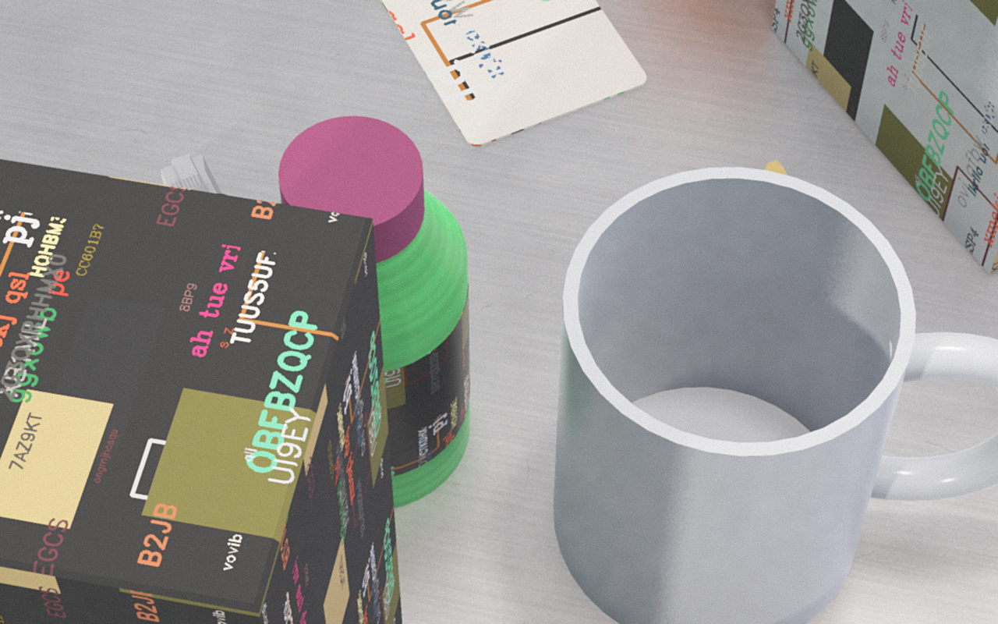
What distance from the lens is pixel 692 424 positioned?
0.534m

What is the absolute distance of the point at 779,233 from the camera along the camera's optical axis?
1.589ft

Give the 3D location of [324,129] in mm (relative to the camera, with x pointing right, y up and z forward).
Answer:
(-37, 38, 463)

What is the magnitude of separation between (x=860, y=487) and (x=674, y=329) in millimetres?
70

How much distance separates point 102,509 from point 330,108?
31.9 cm

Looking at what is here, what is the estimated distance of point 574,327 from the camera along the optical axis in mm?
450

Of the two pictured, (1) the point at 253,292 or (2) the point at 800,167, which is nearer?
(1) the point at 253,292

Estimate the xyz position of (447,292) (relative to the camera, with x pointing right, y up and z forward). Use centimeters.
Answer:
(-1.1, 0.4, 47.3)

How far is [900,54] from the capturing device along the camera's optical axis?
55.6cm

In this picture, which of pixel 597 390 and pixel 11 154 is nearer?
pixel 597 390

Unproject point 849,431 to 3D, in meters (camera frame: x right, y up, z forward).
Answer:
(0.069, -0.024, 0.437)

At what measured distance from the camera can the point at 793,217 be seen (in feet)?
1.568

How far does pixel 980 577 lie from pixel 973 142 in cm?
10.8

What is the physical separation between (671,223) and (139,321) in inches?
7.85

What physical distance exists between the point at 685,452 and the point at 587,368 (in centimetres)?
2.6

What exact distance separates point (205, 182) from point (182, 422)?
28.1cm

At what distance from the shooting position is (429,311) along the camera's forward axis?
0.470 m

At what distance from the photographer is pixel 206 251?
12.22 inches

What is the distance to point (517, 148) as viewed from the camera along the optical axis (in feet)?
1.928

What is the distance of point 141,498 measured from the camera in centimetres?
28.8

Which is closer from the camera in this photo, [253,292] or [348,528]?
[253,292]

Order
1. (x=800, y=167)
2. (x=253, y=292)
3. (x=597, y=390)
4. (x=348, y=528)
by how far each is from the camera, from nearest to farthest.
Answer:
1. (x=253, y=292)
2. (x=348, y=528)
3. (x=597, y=390)
4. (x=800, y=167)

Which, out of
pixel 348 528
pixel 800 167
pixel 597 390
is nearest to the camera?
pixel 348 528
